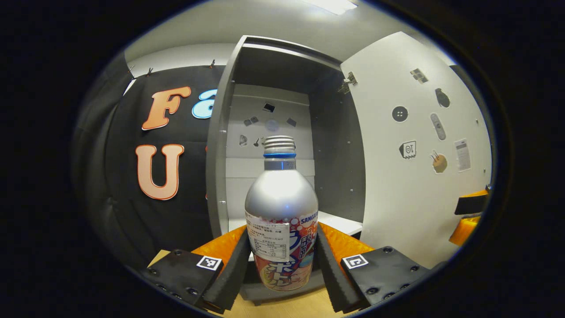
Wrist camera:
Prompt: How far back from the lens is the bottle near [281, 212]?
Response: I'd say 3.3 inches.

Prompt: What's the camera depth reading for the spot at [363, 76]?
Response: I'd say 11.5 inches.

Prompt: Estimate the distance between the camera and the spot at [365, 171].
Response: The camera is 13.1 inches from the spot at [365, 171].

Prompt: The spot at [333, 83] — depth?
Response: Estimated at 17.0 inches.

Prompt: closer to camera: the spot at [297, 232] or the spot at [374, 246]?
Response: The spot at [297, 232], it seems.

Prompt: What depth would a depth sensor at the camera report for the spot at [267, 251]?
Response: That's 3.3 inches.

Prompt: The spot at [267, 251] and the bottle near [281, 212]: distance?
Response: Estimated: 1.6 inches.

